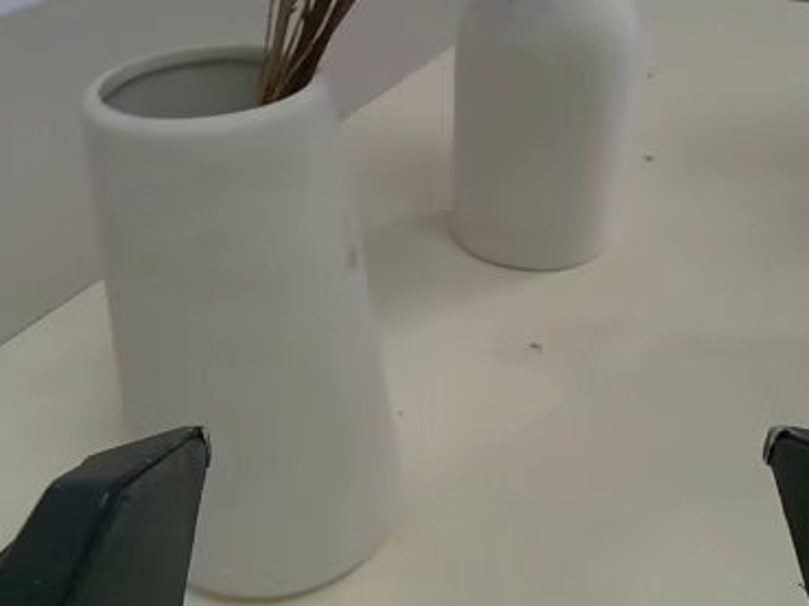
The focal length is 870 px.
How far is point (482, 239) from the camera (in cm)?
38.8
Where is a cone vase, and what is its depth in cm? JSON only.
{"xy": [252, 320], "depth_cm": 19.9}
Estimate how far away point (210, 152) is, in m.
0.177
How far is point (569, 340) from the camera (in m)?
0.347
